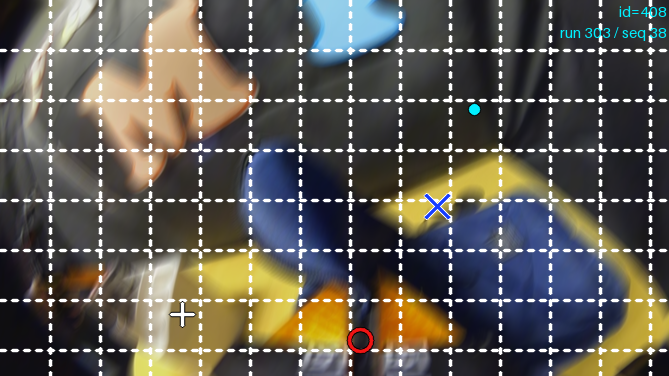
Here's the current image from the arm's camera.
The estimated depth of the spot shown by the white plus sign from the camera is 29.3 cm.
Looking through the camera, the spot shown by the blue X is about 43.6 cm away.
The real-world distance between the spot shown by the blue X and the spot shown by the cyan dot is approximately 22.2 cm.
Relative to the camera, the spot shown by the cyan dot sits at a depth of 39.7 cm.
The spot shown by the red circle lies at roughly 8.2 cm from the camera.
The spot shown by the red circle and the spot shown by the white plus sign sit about 36.4 cm from each other.
